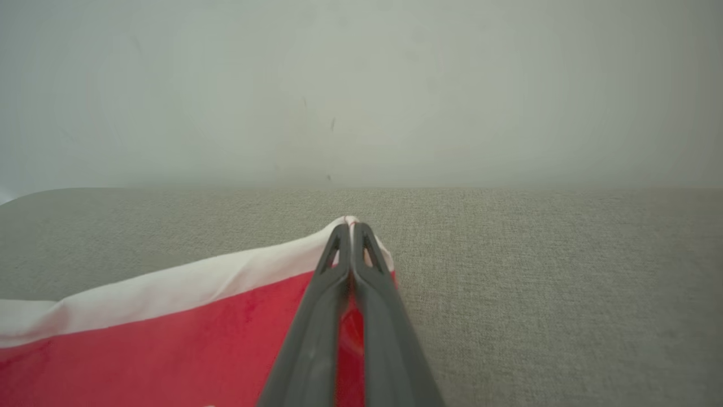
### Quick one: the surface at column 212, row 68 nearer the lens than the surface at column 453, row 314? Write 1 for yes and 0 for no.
0

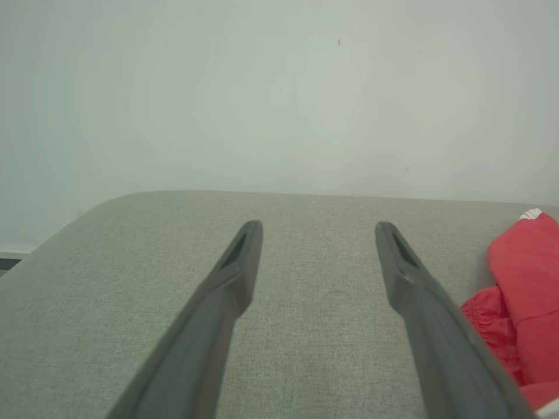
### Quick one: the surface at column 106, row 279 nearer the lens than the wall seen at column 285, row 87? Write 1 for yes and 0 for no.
1

